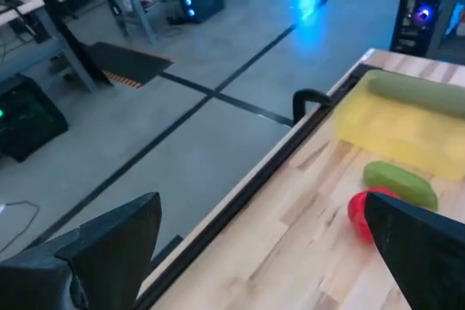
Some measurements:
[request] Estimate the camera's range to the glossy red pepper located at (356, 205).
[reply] 42.6 cm
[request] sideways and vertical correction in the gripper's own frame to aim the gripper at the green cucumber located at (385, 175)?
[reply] right: 24.5 cm / down: 13.8 cm
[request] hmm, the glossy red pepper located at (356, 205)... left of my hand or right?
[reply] right
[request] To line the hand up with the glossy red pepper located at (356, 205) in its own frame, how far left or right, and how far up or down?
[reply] right: 17.1 cm / down: 15.8 cm
